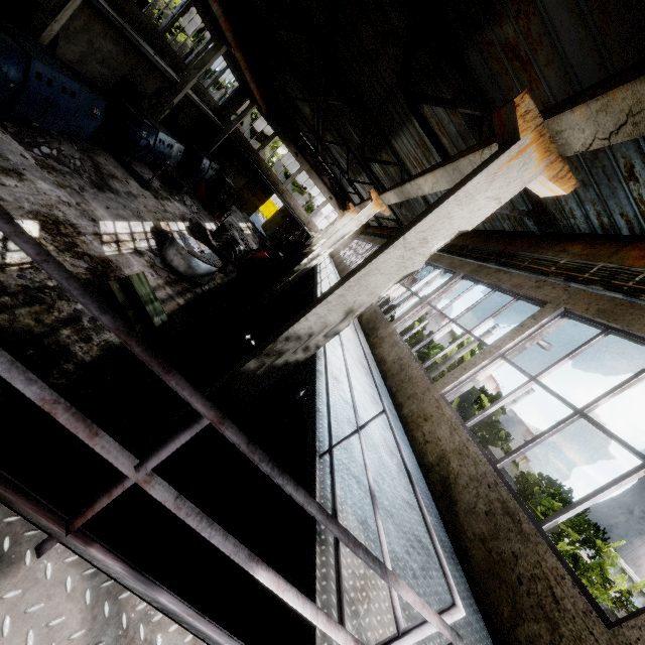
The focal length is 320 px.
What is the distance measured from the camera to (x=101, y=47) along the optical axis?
1712 cm

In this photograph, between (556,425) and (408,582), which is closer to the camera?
(408,582)

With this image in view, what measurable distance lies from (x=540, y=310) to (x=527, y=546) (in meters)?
4.15

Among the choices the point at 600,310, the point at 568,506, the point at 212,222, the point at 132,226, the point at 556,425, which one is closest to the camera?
the point at 568,506

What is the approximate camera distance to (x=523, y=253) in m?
7.88

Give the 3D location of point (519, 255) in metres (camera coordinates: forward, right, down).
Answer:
(7.91, 4.83, -1.64)

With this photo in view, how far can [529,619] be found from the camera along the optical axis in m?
2.92

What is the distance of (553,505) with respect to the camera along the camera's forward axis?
1675 cm

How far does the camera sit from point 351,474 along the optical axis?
2.86 metres

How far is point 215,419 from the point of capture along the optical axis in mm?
760

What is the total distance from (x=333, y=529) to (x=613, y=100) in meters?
3.97

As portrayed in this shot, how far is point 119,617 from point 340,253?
35.2 m

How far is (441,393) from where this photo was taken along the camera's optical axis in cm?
615

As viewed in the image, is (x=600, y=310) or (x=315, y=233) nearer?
(x=600, y=310)

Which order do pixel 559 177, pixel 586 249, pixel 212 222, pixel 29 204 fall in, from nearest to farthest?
pixel 559 177 → pixel 586 249 → pixel 29 204 → pixel 212 222

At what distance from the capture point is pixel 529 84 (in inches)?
223

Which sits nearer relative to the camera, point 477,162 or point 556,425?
point 556,425

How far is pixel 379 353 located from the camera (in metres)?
9.22

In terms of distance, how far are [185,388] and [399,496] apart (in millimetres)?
3453

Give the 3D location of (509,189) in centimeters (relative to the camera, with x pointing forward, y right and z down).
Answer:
(376, 218, -155)

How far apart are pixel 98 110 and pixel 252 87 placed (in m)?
16.9

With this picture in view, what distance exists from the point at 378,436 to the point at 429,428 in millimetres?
1683

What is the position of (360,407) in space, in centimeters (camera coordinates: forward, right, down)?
(457, 54, 121)
